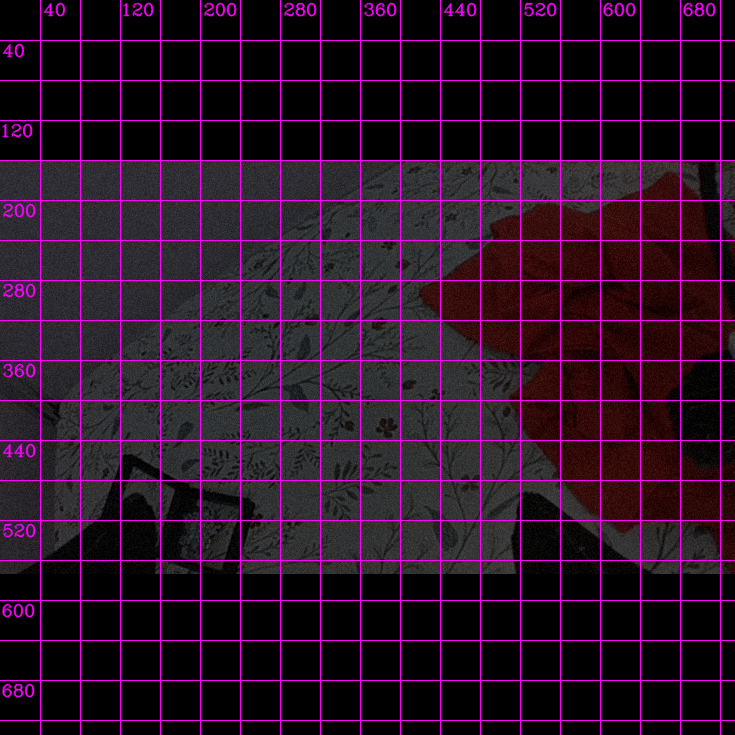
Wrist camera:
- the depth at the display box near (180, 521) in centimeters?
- It's roughly 31.0 cm from the lens.
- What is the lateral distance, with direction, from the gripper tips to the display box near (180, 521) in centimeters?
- Around 12.9 cm left.
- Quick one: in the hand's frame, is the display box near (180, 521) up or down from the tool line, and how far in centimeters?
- Looks like 20.7 cm down.
